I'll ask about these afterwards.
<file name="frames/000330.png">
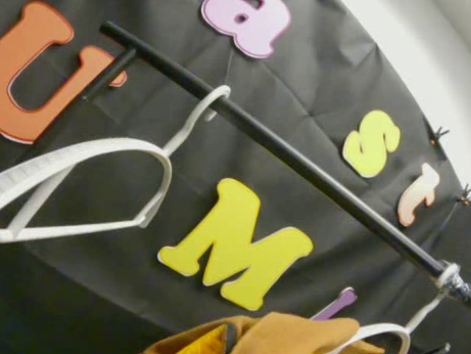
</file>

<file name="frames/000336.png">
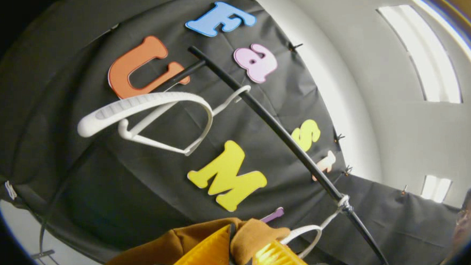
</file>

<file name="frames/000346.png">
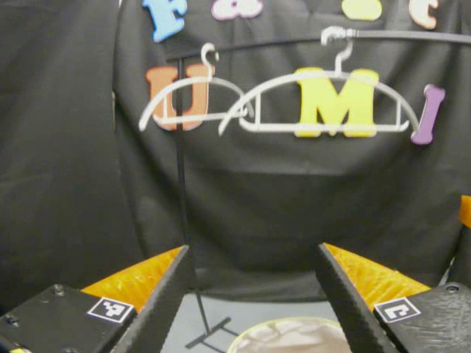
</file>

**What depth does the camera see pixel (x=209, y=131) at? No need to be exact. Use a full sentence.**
The camera is separated from pixel (x=209, y=131) by 84 cm.

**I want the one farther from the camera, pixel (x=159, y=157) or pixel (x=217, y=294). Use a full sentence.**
Checking pixel (x=159, y=157) against pixel (x=217, y=294), the farther from the camera turns out to be pixel (x=217, y=294).

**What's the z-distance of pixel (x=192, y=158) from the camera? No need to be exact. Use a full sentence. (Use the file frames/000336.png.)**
The camera is separated from pixel (x=192, y=158) by 64 cm.

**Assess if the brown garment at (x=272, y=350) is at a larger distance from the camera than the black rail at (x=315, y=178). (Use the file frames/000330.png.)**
No.

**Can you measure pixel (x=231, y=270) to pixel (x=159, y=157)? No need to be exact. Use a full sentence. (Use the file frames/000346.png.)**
As the crow flies, pixel (x=231, y=270) to pixel (x=159, y=157) is 61 cm.

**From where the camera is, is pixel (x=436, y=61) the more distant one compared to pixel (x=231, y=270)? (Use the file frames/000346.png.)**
No.

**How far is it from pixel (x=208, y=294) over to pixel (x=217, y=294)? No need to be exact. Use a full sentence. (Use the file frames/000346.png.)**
The real-world distance between pixel (x=208, y=294) and pixel (x=217, y=294) is approximately 5 cm.

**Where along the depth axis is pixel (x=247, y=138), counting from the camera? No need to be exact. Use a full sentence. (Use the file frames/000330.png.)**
Pixel (x=247, y=138) has a depth from the camera of 72 cm.

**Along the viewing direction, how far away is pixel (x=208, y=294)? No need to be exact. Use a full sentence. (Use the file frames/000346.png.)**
The distance from the camera to pixel (x=208, y=294) is 107 cm.

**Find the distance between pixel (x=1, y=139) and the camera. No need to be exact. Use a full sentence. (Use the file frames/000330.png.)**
The camera is separated from pixel (x=1, y=139) by 52 cm.

